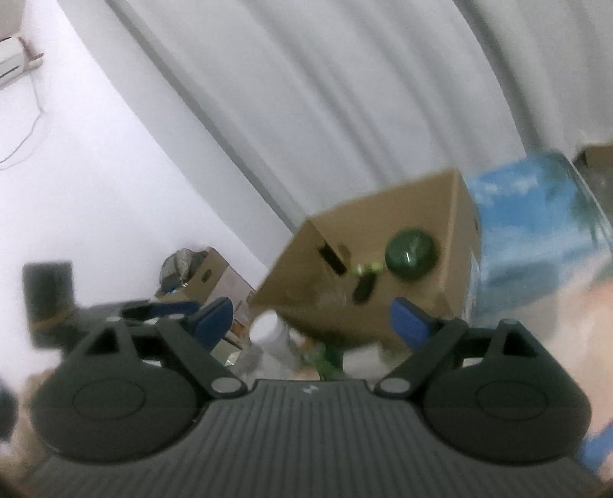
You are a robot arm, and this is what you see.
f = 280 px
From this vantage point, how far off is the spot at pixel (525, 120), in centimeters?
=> 73.6
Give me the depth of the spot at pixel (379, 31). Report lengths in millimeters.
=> 800
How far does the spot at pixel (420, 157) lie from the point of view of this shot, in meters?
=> 1.090
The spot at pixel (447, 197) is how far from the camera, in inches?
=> 15.0
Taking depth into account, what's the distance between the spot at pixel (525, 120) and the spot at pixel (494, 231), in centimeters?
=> 75.6
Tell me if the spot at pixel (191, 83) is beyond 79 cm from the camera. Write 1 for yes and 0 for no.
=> 1
